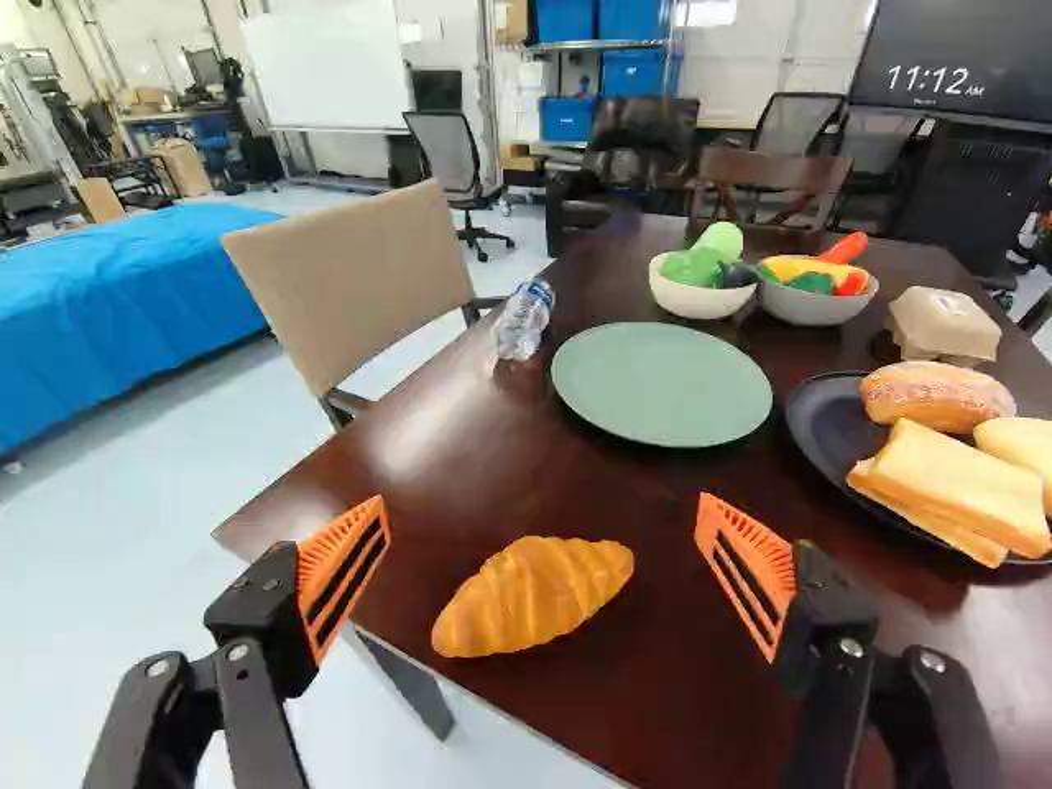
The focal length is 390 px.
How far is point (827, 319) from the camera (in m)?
0.57
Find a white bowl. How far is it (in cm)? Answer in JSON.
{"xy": [699, 301], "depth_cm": 58.2}
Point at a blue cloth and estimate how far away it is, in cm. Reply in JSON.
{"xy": [132, 295], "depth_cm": 131.4}
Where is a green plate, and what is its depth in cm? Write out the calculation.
Position in the image: (661, 382)
Edge pixels: (550, 376), (771, 394)
Span in pixels = sqrt((771 - 550)^2 + (394 - 376)^2) = 222 px
Real span ≈ 25.4 cm
Depth = focal length * real span / span in pixels = 390 * 25.4 / 222 = 44.6 cm
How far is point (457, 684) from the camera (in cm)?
24.4
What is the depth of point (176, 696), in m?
0.10
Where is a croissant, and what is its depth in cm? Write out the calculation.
Position in the image: (533, 595)
Edge pixels: (442, 655), (609, 541)
Span in pixels = sqrt((609 - 442)^2 + (655 - 541)^2) = 202 px
Real span ≈ 13.1 cm
Depth = focal length * real span / span in pixels = 390 * 13.1 / 202 = 25.3 cm
